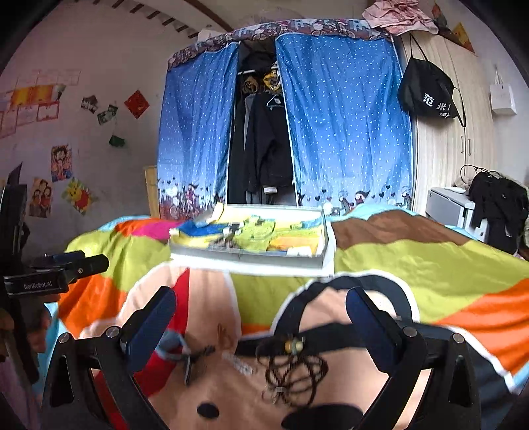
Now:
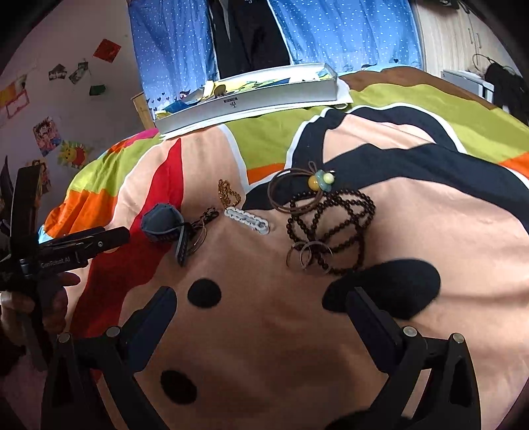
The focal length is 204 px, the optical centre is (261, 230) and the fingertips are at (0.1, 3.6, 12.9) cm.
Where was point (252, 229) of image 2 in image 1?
[240, 371]
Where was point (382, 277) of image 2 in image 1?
[324, 412]
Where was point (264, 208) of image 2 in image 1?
[250, 355]
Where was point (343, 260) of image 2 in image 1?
[299, 400]
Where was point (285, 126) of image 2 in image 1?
[276, 293]
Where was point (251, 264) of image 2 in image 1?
[238, 395]
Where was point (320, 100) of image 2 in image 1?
[308, 267]
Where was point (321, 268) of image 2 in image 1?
[284, 403]
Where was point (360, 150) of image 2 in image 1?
[327, 326]
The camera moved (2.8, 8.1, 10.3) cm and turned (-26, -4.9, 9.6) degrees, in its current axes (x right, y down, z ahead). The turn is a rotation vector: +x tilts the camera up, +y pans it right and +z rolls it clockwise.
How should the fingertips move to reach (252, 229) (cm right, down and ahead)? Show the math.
Match in image 1: (240, 371)
Lens distortion: too large to triangulate
Depth ≈ 21.7 cm
Right of the camera = (x - centre x) × depth / focal length = (252 - 261) × 21.7 / 204 = -1.0 cm
Down from the camera = (y - centre y) × depth / focal length = (229 - 230) × 21.7 / 204 = -0.1 cm
Offset = (right, down, depth) - fingertips = (-1.0, -0.1, 21.7) - (0.1, 3.6, 12.9) = (-1.1, -3.7, 8.8) cm
Between the fingers? no
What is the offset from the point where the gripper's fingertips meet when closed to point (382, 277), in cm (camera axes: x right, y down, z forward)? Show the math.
Match in image 1: (324, 412)
Lens distortion: too large to triangulate
Depth ≈ 14.2 cm
Right of the camera ≈ 9.9 cm
Down from the camera ≈ 3.8 cm
Offset = (right, down, depth) - fingertips = (9.9, 3.8, 14.2) - (0.1, 3.6, 12.9) = (9.8, 0.2, 1.3) cm
Between the fingers? no
